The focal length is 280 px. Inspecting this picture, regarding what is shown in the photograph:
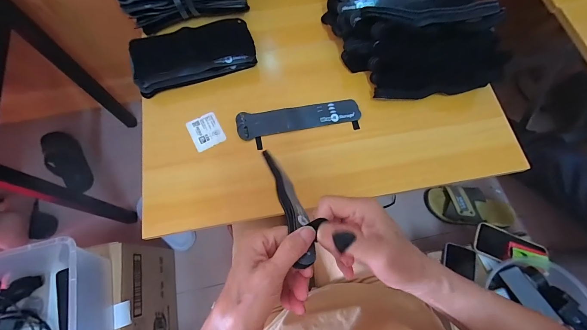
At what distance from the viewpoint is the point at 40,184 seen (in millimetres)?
601

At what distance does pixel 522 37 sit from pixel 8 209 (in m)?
1.773

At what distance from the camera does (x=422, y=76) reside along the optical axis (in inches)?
18.93

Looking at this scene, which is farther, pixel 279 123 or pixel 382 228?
pixel 279 123

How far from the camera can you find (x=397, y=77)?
48.1 cm

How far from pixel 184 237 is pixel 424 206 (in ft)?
2.488

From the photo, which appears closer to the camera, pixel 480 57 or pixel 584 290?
pixel 480 57

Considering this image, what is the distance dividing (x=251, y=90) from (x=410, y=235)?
644mm

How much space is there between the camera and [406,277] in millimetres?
229

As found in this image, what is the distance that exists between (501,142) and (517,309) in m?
0.301

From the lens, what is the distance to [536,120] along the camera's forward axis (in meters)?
0.960

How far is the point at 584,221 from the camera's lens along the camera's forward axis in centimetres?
69.5

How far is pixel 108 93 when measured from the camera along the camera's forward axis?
2.894 ft

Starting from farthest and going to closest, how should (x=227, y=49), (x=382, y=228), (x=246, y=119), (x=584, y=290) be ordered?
(x=584, y=290)
(x=227, y=49)
(x=246, y=119)
(x=382, y=228)

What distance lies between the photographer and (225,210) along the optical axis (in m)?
0.408

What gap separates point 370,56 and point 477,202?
0.705m

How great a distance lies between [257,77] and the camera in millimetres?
556

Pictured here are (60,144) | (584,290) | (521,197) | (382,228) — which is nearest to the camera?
(382,228)

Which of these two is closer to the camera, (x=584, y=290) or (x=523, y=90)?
(x=584, y=290)

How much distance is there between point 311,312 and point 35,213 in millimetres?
990

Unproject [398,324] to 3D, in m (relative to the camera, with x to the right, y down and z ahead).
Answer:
(0.109, 0.165, 0.293)

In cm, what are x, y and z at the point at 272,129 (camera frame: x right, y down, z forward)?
(-3.4, -5.7, 46.6)

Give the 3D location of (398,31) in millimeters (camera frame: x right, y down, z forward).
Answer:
(163, -207, 441)
